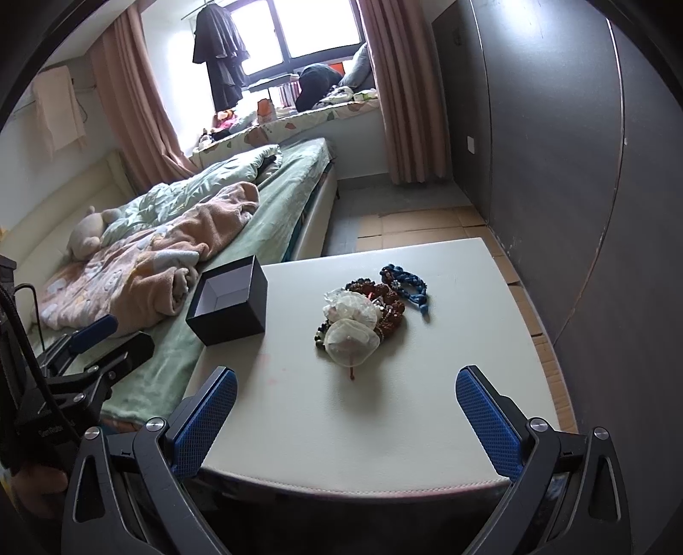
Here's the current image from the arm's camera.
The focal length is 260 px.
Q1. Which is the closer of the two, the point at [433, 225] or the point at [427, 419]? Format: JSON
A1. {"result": "point at [427, 419]"}

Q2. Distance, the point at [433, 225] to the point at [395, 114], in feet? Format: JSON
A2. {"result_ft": 2.4}

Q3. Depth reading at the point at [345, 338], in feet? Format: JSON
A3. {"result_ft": 0.9}

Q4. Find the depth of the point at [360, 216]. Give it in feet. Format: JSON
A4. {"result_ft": 4.8}

